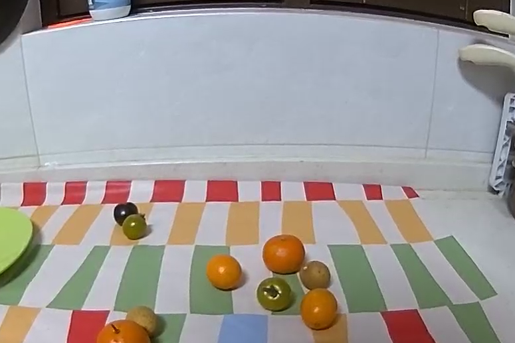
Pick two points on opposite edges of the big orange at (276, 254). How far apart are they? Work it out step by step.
Physical span ≈ 4.1 cm
Endpoints: (262, 254), (304, 254)
Apparent span = 304 - 262 = 42 px
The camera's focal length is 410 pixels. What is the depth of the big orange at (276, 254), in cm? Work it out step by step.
Distance from the camera = focal length × physical span / apparent span = 410 × 4.1 / 42 = 40.0 cm
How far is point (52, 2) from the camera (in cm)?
52.3
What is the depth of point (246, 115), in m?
0.547
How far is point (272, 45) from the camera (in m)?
0.498
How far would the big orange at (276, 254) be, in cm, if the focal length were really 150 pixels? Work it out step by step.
Distance from the camera = focal length × physical span / apparent span = 150 × 4.1 / 42 = 14.6 cm
